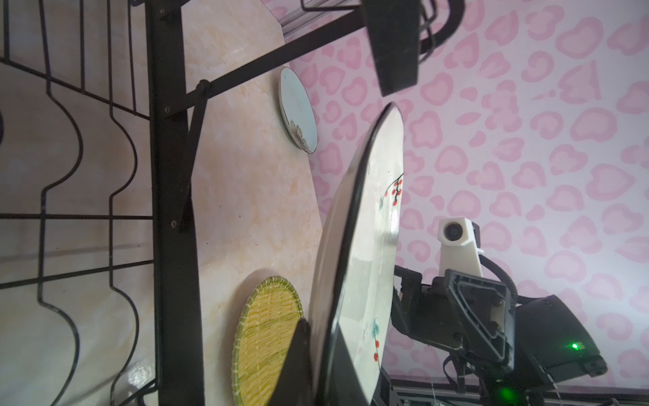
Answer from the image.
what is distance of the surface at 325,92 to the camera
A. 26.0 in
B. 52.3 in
A.
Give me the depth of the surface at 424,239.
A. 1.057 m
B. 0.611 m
B.
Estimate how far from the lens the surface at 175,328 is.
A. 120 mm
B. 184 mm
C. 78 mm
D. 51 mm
B.
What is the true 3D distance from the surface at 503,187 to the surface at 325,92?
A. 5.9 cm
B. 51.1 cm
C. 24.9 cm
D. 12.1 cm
B.
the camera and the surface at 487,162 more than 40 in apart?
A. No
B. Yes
A.
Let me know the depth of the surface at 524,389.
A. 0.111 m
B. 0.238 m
B.
